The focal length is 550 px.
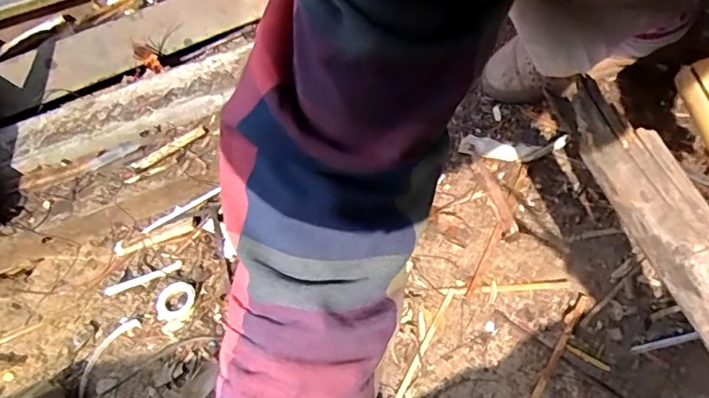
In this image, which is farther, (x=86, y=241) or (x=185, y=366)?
(x=86, y=241)

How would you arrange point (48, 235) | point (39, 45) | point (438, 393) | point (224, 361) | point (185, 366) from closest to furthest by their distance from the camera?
point (224, 361) < point (438, 393) < point (185, 366) < point (48, 235) < point (39, 45)

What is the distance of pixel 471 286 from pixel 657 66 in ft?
1.137

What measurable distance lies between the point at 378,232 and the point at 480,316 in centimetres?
24.1

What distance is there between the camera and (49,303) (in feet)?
1.903

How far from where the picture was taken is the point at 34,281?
598 millimetres

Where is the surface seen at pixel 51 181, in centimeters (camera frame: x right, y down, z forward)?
(-33.8, -2.0, 61.4)

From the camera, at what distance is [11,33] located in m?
0.737

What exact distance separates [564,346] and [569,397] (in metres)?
0.040

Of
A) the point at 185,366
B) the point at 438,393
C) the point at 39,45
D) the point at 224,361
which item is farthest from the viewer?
the point at 39,45

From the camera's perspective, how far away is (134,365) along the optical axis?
0.530 meters

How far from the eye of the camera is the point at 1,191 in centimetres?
58.2

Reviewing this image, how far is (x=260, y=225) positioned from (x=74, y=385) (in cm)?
34.7

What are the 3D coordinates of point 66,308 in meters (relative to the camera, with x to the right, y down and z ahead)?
(-0.300, 0.114, 0.575)

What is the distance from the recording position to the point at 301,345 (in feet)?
0.950

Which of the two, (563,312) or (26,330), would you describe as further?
(26,330)

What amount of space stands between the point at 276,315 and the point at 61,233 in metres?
0.413

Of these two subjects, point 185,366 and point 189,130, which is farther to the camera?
point 189,130

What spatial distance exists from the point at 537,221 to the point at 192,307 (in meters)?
0.352

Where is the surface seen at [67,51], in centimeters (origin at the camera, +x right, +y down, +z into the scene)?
(-36.4, -18.7, 69.8)

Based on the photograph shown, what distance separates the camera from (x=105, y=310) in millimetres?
569

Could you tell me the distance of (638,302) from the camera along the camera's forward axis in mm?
475

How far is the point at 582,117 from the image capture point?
29.3 centimetres
